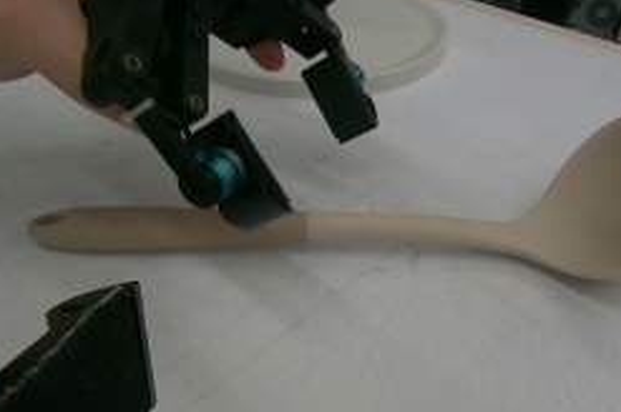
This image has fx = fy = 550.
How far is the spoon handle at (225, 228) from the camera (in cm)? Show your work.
Real span ~ 21.4 cm
Edges: (28, 228), (499, 228)
Span in pixels = 499 - 28 = 471 px
Depth = focal length * real span / span in pixels = 550 * 21.4 / 471 = 25.0 cm
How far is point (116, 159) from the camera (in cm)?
30.7
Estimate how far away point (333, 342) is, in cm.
21.7
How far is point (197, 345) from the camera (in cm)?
21.4
